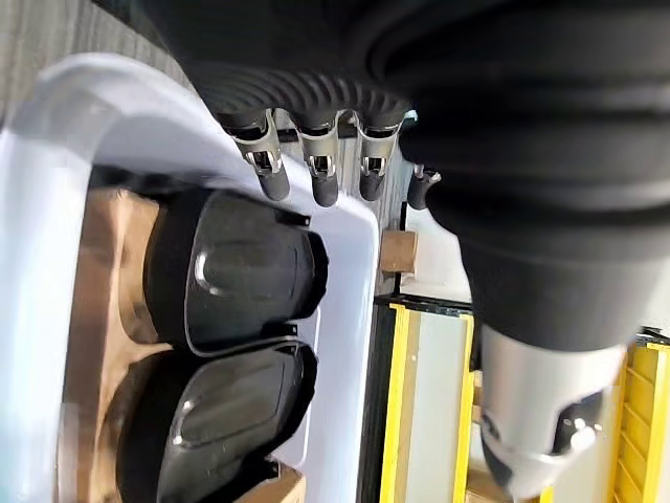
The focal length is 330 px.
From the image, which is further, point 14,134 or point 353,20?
point 14,134

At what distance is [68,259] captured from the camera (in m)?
0.12

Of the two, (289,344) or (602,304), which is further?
(289,344)

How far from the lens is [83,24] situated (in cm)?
46.2

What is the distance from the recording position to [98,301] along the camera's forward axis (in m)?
0.19

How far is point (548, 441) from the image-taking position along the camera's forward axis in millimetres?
68

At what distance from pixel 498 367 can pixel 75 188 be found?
0.14 metres

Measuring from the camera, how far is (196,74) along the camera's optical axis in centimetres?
8.2

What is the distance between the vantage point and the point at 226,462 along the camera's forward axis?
31.4cm

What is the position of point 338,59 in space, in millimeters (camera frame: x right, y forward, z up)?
(-1, 66, 43)

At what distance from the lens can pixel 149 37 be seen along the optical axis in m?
0.55

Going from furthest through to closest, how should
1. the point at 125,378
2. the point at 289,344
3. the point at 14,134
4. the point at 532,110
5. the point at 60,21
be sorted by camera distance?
the point at 60,21, the point at 289,344, the point at 125,378, the point at 14,134, the point at 532,110

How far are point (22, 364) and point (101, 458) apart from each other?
0.13 meters

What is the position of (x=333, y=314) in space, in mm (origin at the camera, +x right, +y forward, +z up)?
(-13, 461, -62)

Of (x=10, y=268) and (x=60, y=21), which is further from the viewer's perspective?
(x=60, y=21)

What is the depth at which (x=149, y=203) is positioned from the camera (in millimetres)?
206

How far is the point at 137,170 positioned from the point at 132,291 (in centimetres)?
7.5

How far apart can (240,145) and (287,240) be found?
223 millimetres

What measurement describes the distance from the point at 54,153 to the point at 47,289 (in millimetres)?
46

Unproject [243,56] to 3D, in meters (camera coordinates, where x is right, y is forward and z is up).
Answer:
(-0.021, 0.071, 0.046)

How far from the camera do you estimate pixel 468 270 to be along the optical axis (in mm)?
68

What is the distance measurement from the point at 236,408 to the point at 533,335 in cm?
31.4

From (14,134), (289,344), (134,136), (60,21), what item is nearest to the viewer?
(14,134)
